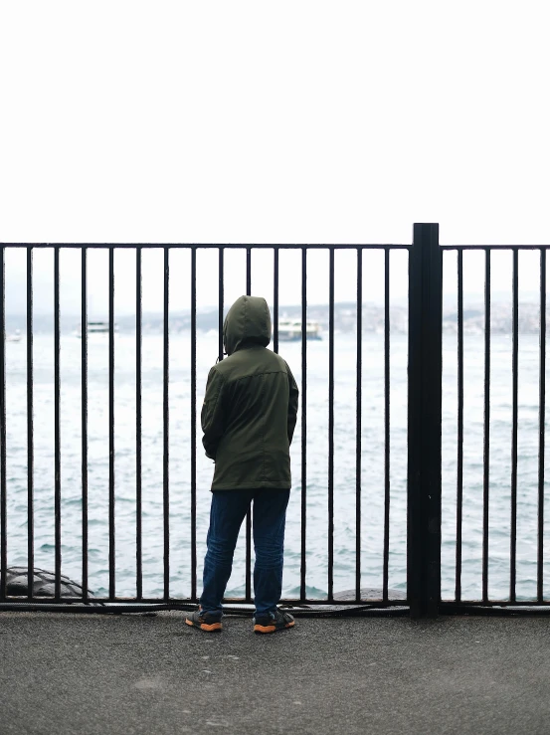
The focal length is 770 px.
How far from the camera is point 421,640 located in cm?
384

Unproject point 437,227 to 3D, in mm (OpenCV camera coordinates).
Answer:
(871, -754, 4152)

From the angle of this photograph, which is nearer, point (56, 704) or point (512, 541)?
point (56, 704)

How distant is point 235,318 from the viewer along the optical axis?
12.7 feet

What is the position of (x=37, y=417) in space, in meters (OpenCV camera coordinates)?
(-10.98, 2.30, 35.69)

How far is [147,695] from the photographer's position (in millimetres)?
3174

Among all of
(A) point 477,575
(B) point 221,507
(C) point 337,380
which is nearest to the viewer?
(B) point 221,507

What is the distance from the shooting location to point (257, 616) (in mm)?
3916

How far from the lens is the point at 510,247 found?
4.18 metres

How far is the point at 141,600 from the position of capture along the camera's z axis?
4242mm

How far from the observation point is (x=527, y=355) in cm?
7075

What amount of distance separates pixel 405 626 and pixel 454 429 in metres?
32.7

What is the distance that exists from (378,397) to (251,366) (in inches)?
1724

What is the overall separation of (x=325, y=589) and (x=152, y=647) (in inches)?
412

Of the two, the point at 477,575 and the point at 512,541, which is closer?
the point at 512,541

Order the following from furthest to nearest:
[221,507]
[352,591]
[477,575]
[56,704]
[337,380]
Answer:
1. [337,380]
2. [477,575]
3. [352,591]
4. [221,507]
5. [56,704]

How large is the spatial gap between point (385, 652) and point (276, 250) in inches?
83.3

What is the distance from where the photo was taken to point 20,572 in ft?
18.7

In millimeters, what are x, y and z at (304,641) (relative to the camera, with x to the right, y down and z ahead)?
(148, 1358, 3836)

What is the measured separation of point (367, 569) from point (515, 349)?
1284 centimetres

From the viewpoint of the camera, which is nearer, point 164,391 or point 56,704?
point 56,704

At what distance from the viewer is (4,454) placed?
167 inches

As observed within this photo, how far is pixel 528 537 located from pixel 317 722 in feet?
53.9
